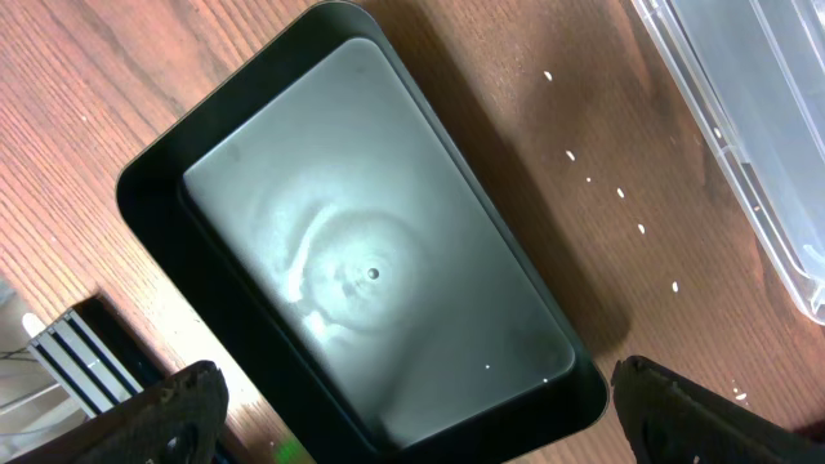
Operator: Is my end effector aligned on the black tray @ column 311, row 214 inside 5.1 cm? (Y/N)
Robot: N
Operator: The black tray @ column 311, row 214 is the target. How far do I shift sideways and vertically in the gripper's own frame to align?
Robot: left: 6.7 cm; down: 3.6 cm
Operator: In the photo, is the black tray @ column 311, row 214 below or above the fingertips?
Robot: above
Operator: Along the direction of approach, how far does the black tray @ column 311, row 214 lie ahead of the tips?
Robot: around 17.7 cm
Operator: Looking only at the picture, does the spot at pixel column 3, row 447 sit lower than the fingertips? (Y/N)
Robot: Y
